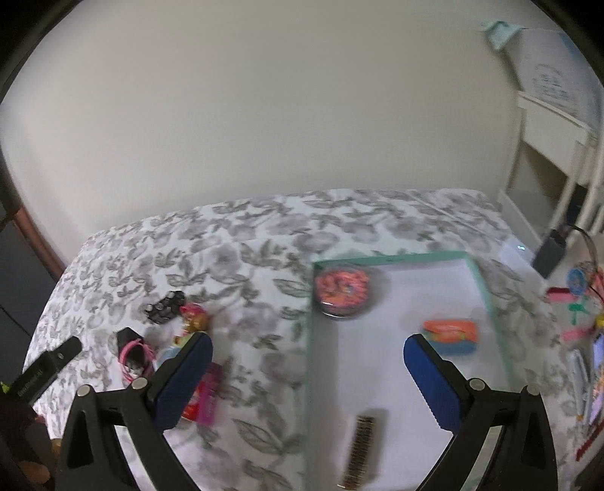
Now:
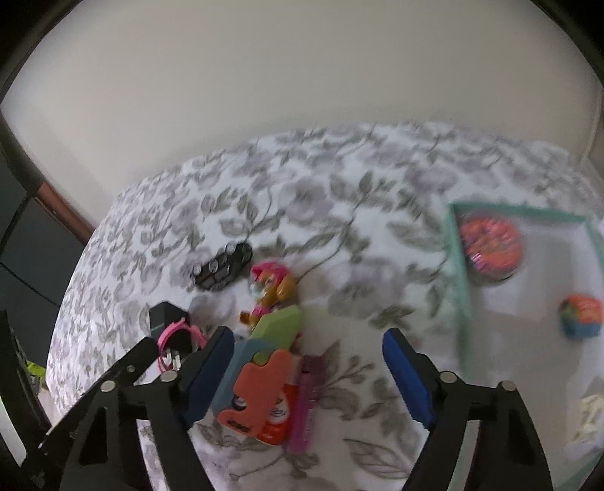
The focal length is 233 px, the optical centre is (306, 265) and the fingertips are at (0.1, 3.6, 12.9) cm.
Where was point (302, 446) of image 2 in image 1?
[207, 421]
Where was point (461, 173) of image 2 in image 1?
[345, 233]
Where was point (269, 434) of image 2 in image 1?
[186, 412]
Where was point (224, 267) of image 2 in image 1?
[166, 307]
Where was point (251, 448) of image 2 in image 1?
[178, 427]
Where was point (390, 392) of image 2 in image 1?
[262, 389]
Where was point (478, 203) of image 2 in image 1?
[346, 258]
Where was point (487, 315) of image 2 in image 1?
[338, 340]
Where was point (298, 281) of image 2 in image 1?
[210, 318]
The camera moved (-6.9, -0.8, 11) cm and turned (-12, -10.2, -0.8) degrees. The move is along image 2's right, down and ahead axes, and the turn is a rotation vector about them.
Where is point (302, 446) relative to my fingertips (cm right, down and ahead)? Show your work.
Match in image 1: (207, 421)
Lens distortion: too large to triangulate
Estimated depth ≈ 13.0 cm
Right of the camera ≈ -0.2 cm
Down from the camera ≈ 12.9 cm
From the fingertips = (right, down, depth) − fingertips = (-0.2, 12.9, 13.0) − (0.1, 3.6, 12.9) = (-0.3, 9.3, 0.1) cm
Between the fingers? no
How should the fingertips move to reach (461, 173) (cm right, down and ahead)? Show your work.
Match in image 1: (345, 233)
Lens distortion: too large to triangulate
Estimated depth ≈ 22.9 cm
Right of the camera ≈ 19.6 cm
Down from the camera ≈ -11.8 cm
From the fingertips = (right, down, depth) − fingertips = (19.6, -11.8, 22.9) − (0.1, 3.6, 12.9) = (19.5, -15.4, 10.0) cm
Between the fingers? no
